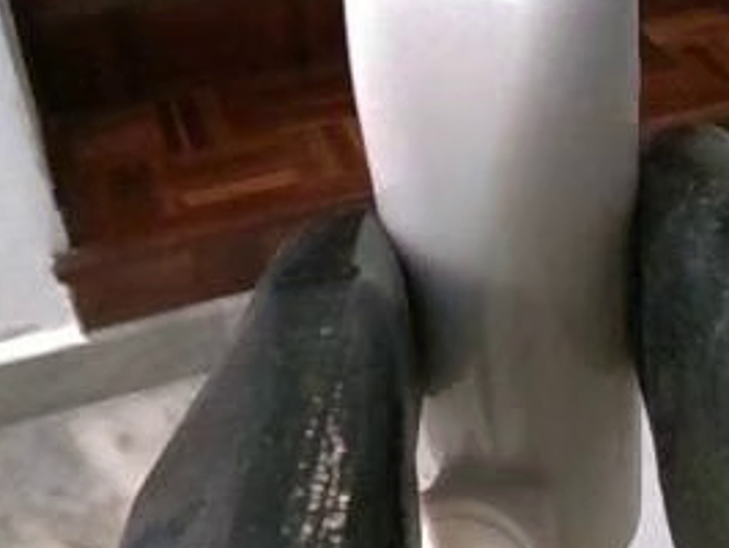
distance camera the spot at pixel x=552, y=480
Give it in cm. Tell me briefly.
Roughly 9.7 centimetres.
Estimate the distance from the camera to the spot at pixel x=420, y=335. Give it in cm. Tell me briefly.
Roughly 9.2 centimetres.
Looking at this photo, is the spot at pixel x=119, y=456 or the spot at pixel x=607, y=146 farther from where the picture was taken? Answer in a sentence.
The spot at pixel x=119, y=456, it's more distant.
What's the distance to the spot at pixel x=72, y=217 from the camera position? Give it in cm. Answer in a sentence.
The spot at pixel x=72, y=217 sits about 109.6 centimetres away.
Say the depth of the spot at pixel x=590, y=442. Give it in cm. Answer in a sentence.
I'd estimate 9.7 centimetres.
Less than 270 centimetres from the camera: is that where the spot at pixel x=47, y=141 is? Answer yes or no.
yes
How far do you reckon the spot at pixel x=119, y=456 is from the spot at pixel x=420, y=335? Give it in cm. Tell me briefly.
About 104.7 centimetres.
